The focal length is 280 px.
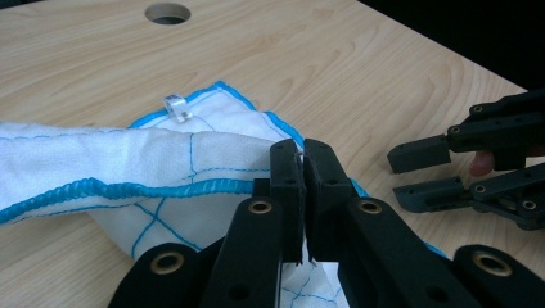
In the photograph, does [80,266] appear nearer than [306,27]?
Yes

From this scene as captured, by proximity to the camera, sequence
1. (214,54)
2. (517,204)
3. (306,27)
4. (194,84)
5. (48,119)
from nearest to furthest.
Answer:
(517,204)
(48,119)
(194,84)
(214,54)
(306,27)

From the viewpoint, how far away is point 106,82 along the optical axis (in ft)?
0.780

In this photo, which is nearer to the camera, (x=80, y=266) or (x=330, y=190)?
(x=330, y=190)

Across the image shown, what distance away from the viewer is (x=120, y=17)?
11.75 inches

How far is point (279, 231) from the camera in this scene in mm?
63

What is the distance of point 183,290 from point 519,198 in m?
0.183

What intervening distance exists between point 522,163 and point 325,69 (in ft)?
0.600

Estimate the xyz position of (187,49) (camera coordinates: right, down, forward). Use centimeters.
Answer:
(-8.7, -10.6, 28.1)

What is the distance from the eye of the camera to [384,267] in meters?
0.053

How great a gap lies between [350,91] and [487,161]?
130mm

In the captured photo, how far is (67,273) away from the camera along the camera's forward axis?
0.150 metres

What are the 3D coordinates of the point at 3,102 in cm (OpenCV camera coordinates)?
(-20.4, -4.0, 21.0)

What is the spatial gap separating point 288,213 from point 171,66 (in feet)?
0.758

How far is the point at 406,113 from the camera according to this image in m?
0.271

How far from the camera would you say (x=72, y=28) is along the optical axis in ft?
0.902

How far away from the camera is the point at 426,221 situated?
20.2 centimetres

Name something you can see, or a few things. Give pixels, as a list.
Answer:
- cloth (129, 154)
- small clear tag (176, 108)
